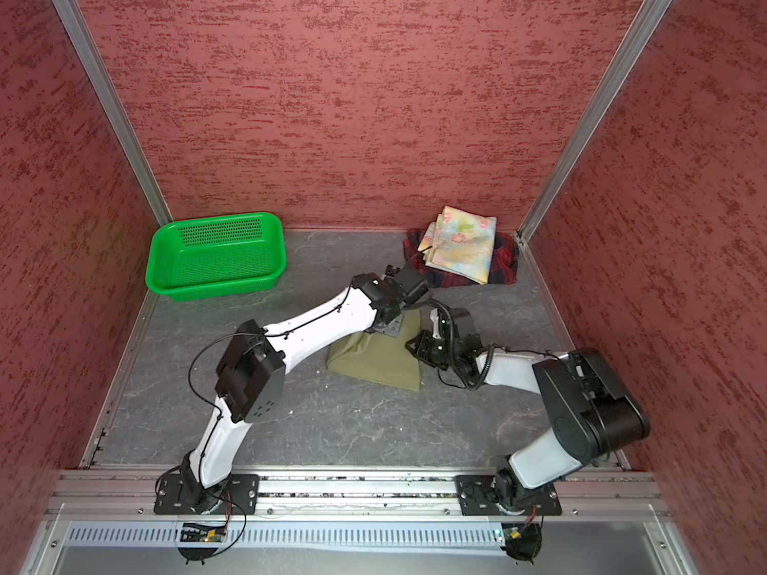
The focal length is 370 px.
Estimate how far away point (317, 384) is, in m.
0.908
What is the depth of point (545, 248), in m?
1.186
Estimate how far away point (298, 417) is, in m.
0.860
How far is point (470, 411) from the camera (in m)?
0.873
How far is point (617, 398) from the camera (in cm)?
48.1
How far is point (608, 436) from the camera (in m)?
0.455
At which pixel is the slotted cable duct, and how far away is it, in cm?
(488, 535), 71.8 cm
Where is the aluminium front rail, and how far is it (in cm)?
(619, 493), 76.9 cm
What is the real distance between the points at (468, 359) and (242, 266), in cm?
70.2
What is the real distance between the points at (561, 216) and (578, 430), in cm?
81.5
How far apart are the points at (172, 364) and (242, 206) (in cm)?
52.6
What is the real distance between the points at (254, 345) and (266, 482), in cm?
41.0
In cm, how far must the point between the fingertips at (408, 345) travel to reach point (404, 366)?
8.1
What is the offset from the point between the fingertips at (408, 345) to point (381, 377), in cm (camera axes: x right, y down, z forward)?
-7.9, 6.1, -6.9
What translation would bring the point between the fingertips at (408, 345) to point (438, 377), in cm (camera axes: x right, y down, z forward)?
4.3, 4.4, -12.5
